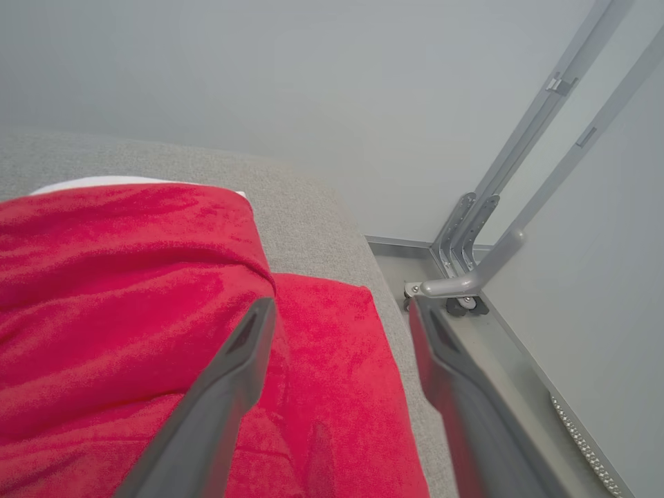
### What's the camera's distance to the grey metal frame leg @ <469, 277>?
76.6 centimetres.

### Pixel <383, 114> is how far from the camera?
63.8 centimetres.

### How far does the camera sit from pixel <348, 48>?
55.6 centimetres.

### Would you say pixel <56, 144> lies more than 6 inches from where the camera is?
Yes.

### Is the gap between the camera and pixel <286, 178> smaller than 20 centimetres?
No.

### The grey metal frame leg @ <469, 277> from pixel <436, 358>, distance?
74.2 centimetres.

